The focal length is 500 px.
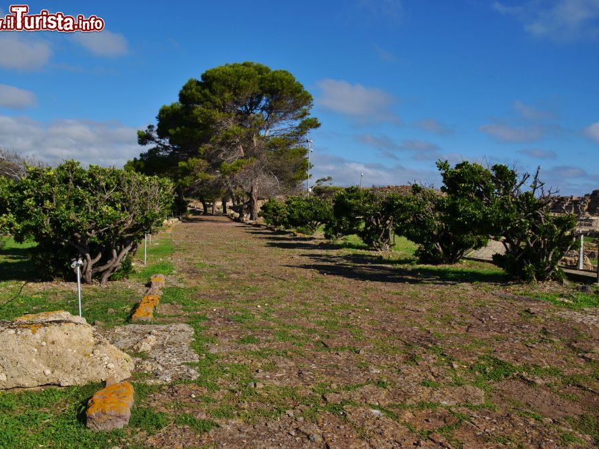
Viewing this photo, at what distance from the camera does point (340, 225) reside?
77.0ft

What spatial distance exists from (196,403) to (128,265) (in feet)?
25.8

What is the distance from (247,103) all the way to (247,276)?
106 feet

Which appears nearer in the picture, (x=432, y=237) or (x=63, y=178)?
(x=63, y=178)

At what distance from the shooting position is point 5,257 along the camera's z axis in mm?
16026

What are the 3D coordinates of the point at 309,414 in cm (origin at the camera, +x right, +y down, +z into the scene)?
(9, 172, 448)

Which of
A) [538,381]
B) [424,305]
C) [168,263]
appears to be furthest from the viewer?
[168,263]

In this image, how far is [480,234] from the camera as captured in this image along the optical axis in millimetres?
11807

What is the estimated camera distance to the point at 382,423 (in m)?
4.35

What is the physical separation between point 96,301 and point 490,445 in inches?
286

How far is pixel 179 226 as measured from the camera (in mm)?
36374

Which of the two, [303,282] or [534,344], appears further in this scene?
[303,282]

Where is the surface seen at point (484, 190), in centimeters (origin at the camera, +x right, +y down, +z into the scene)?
(463, -85, 1234)

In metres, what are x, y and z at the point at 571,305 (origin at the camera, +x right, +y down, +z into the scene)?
(5.13, 1.52, 9.32)

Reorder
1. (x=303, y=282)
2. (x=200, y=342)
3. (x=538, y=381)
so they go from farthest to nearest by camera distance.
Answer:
(x=303, y=282) → (x=200, y=342) → (x=538, y=381)

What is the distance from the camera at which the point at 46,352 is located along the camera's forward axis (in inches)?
192

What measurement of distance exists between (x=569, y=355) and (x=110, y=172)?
32.8ft

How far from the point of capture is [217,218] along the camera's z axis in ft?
179

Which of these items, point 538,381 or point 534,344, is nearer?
point 538,381

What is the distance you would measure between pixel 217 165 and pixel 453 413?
38972 mm

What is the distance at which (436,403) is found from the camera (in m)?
4.81

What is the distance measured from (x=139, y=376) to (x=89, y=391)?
0.58 metres

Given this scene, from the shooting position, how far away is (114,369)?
5095mm
